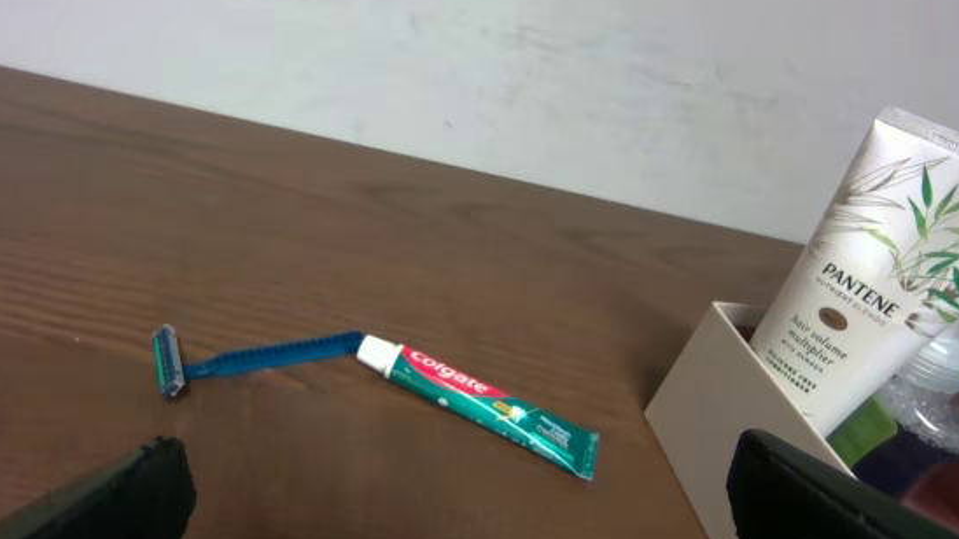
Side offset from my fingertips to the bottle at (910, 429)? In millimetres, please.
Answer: The side offset from the fingertips to the bottle at (910, 429) works out to 212 millimetres to the right.
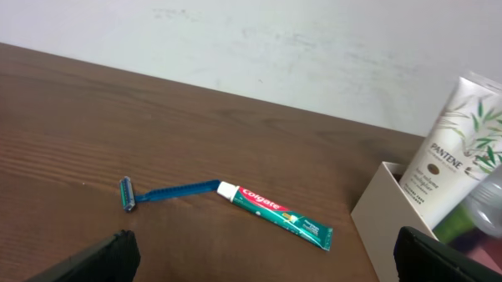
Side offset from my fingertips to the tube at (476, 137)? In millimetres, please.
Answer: The side offset from the fingertips to the tube at (476, 137) works out to 189 millimetres to the right.
